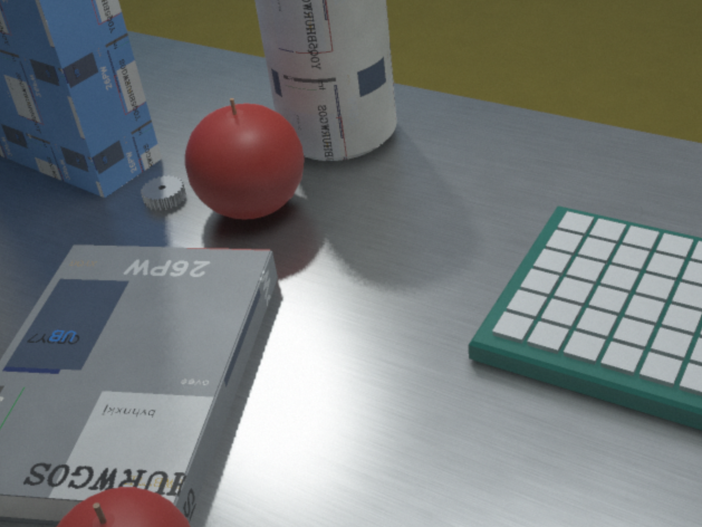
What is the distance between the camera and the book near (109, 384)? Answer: Roughly 0.479 meters.
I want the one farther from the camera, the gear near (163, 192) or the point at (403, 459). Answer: The gear near (163, 192).
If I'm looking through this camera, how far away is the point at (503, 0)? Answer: Roughly 2.418 meters.
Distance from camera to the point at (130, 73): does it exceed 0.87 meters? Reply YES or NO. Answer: NO.
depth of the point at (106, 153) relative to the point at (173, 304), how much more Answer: Roughly 0.117 meters.
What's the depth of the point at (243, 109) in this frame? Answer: Roughly 0.586 meters.
